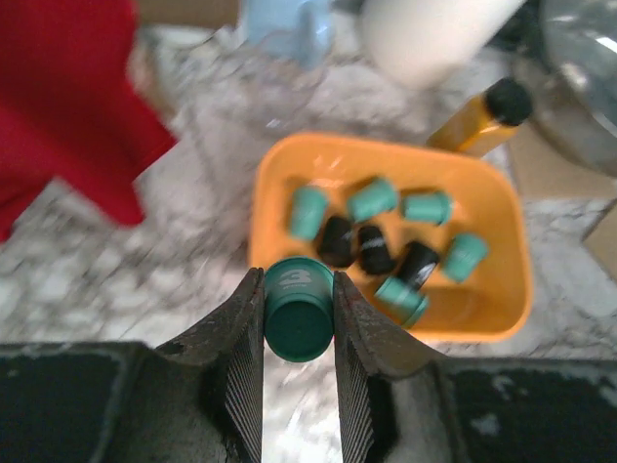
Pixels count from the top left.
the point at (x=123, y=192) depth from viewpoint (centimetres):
29.5
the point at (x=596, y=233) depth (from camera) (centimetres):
44.7
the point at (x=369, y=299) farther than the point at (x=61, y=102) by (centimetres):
9.2
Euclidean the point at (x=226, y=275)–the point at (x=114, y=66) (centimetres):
19.7
